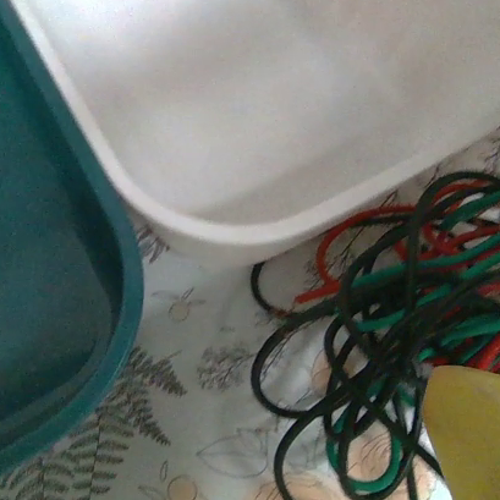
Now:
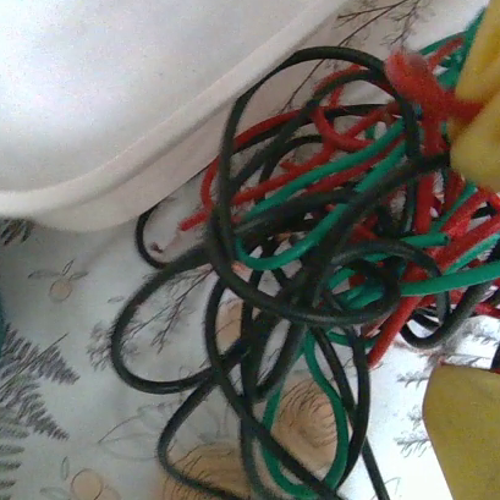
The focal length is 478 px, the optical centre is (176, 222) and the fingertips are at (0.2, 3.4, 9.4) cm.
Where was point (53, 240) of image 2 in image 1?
[177, 267]
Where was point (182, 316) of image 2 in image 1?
[285, 355]
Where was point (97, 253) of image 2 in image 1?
[214, 287]
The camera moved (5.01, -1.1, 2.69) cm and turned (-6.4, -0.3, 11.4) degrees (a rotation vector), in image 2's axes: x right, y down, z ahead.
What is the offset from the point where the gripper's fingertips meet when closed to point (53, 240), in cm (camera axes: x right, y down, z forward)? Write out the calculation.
Same point in image 1: (177, 267)
Lens distortion: small
With the camera's turn undone = (177, 267) rotated by (6.4, 0.3, -11.4) degrees = (183, 212)
Disparity in x = 183 - 53 = 130 px
Pixels from centre = 183 - 176 = 7 px
Depth = (focal length * move right - pixels from centre * move ahead) / disparity = (478 * 5.01 - 7 * 2.69) / 130 = (2394.78 - 18.83) / 130 = 2375.95 / 130 = 18.3 cm
Right of the camera = (x - centre x) * depth / focal length = (53 - 176) * 18.3 / 478 = -4.7 cm
Down from the camera = (y - centre y) * depth / focal length = (240 - 222) * 18.3 / 478 = 0.7 cm
From the fingertips = (right, down, depth) - fingertips = (-4.7, 0.7, 18.3) - (0.2, 3.4, 9.4) = (-4.9, -2.7, 8.9) cm
If I closed now, would that point be between the fingertips? no
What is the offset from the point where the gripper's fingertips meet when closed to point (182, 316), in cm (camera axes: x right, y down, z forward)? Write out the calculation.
Same point in image 1: (285, 355)
Lens distortion: small
With the camera's turn undone = (285, 355) rotated by (6.4, 0.3, -11.4) degrees = (304, 276)
Disparity in x = 304 - 182 = 122 px
Pixels from centre = 304 - 176 = 128 px
Depth = (focal length * move right - pixels from centre * move ahead) / disparity = (478 * 5.01 - 128 * 2.69) / 122 = (2394.78 - 344.32) / 122 = 2050.46 / 122 = 16.8 cm
Right of the camera = (x - centre x) * depth / focal length = (182 - 176) * 16.8 / 478 = 0.2 cm
Down from the camera = (y - centre y) * depth / focal length = (316 - 222) * 16.8 / 478 = 3.3 cm
From the fingertips = (right, down, depth) - fingertips = (0.2, 3.3, 16.8) - (0.2, 3.4, 9.4) = (0.0, -0.1, 7.4) cm
If I closed now, would that point be between the fingertips? no
